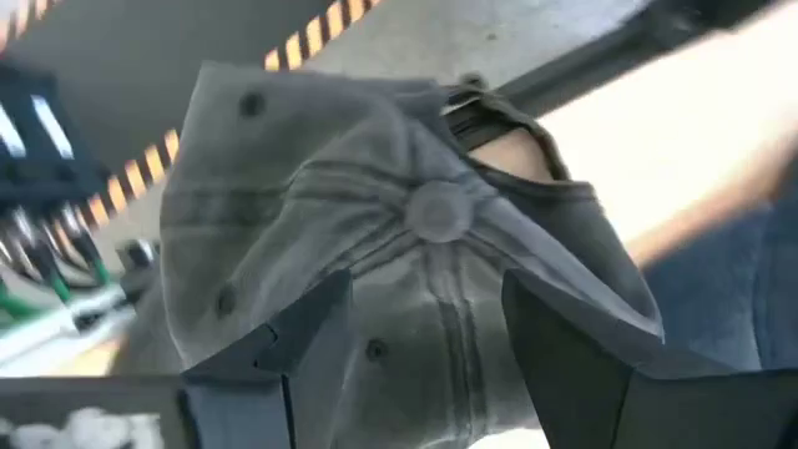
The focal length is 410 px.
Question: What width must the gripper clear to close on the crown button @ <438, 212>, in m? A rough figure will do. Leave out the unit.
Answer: 0.02

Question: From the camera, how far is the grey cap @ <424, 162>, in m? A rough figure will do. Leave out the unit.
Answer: 0.13

